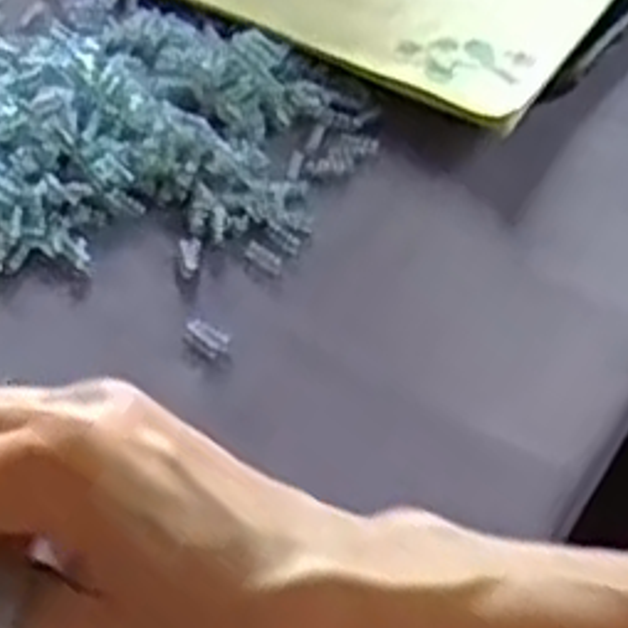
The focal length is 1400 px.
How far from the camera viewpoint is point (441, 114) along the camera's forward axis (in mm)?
513

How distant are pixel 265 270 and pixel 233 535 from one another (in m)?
0.184

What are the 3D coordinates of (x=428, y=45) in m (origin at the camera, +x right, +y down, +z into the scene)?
(0.043, -0.101, 0.535)

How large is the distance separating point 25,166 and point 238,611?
9.02 inches

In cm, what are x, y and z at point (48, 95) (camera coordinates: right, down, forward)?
(-9.3, -7.6, 49.1)

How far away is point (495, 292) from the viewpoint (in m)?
0.473

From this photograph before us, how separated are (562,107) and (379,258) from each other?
119 mm

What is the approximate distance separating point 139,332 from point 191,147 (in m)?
0.077

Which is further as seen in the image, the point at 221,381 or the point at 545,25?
the point at 545,25

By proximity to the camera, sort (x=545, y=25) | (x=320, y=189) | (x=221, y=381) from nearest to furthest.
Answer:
(x=221, y=381)
(x=320, y=189)
(x=545, y=25)

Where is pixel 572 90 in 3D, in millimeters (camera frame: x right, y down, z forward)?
(100, -87, 549)

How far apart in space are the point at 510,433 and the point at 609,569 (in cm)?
11.9

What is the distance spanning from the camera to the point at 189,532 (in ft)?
0.936

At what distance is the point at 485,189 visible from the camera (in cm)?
50.0

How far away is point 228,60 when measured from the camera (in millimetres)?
515

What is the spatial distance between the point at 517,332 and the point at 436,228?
0.161 ft

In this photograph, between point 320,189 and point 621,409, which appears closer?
point 621,409

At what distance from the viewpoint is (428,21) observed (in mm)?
539

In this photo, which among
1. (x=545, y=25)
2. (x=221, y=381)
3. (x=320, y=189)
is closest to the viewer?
(x=221, y=381)

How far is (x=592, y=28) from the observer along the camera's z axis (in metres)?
0.557

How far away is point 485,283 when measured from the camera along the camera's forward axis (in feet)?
1.557

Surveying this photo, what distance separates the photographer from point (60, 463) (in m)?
0.284

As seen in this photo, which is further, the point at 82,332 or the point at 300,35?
the point at 300,35
